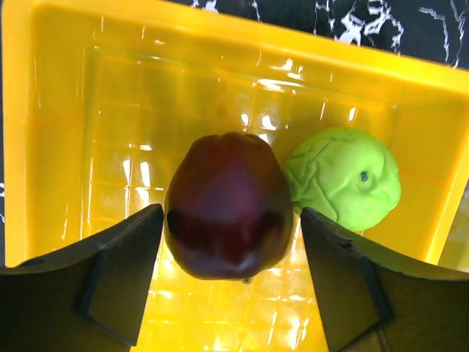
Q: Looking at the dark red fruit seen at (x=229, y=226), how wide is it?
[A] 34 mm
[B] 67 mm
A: [B] 67 mm
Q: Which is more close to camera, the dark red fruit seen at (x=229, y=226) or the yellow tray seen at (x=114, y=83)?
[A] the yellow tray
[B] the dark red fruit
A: [B] the dark red fruit
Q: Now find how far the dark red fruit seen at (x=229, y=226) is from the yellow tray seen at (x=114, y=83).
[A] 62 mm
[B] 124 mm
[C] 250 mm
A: [B] 124 mm
